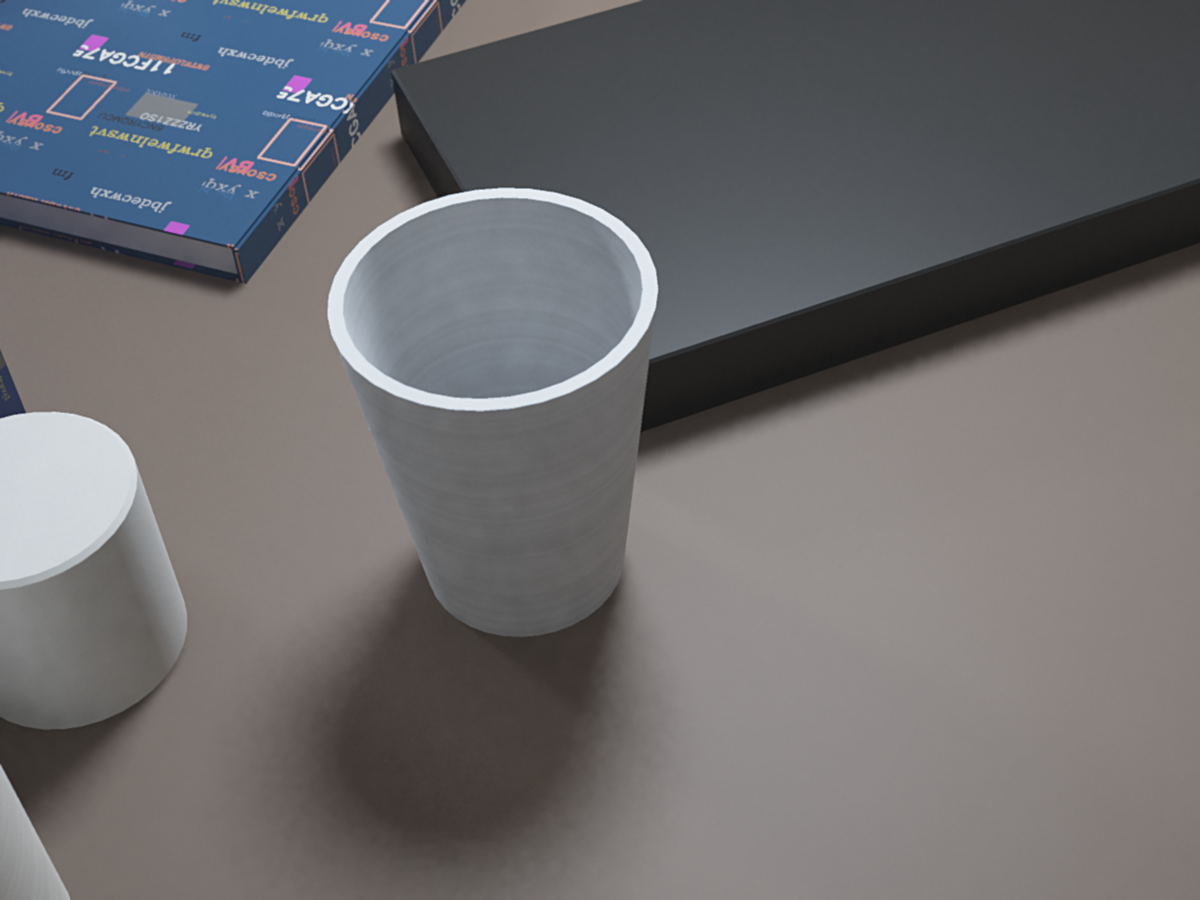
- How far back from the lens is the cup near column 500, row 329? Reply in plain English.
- The photo places the cup near column 500, row 329 at a depth of 16.0 inches.
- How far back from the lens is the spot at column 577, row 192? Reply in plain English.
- The photo places the spot at column 577, row 192 at a depth of 18.8 inches.
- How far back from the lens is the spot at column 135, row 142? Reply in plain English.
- The photo places the spot at column 135, row 142 at a depth of 20.5 inches.
